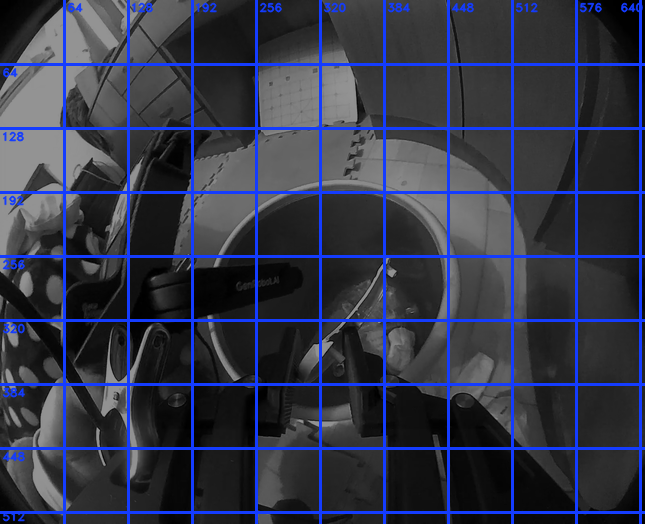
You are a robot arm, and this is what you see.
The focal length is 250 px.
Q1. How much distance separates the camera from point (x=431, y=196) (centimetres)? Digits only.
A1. 49.1

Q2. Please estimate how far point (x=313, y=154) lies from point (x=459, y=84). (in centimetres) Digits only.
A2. 47.3

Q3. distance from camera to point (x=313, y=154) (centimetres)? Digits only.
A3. 68.1

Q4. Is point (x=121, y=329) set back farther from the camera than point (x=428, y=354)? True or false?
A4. false

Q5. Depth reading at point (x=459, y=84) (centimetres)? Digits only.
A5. 29.6

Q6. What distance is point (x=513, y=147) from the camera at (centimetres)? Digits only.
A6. 26.0

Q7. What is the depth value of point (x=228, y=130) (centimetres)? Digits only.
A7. 80.9

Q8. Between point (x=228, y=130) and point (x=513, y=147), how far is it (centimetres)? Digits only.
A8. 93.5

